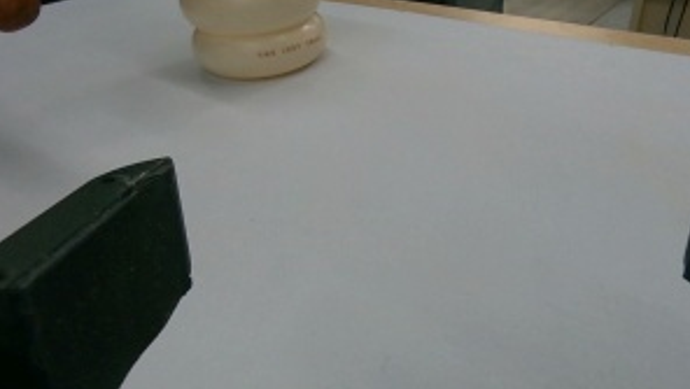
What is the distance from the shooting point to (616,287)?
0.599 ft

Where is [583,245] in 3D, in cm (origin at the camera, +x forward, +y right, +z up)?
(20.3, 10.0, -2.2)

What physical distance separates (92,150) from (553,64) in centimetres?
31.4

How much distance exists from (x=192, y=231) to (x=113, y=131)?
0.134m

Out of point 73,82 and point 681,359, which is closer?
point 681,359

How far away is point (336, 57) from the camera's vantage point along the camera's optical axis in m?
0.412

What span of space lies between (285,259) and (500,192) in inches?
4.19

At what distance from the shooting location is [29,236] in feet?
0.220

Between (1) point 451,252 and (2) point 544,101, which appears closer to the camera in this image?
(1) point 451,252

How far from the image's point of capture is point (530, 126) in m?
0.287

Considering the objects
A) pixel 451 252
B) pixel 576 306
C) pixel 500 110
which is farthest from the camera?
pixel 500 110

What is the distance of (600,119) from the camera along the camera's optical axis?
284 millimetres

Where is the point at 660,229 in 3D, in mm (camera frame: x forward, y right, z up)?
(204, 136, -15)

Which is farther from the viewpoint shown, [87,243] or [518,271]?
[518,271]

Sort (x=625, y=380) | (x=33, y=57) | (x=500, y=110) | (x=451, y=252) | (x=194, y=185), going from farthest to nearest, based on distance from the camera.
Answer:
(x=33, y=57) → (x=500, y=110) → (x=194, y=185) → (x=451, y=252) → (x=625, y=380)

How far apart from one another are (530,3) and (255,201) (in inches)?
120.04

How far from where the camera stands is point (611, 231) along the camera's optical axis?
0.681 ft

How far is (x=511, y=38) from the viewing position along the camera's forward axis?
1.339 ft

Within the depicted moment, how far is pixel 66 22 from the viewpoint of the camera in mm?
562

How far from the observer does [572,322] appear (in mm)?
173

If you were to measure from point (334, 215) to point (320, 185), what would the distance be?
2.7 cm

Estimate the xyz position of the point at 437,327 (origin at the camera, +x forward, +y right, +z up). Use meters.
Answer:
(0.180, 0.033, -0.048)
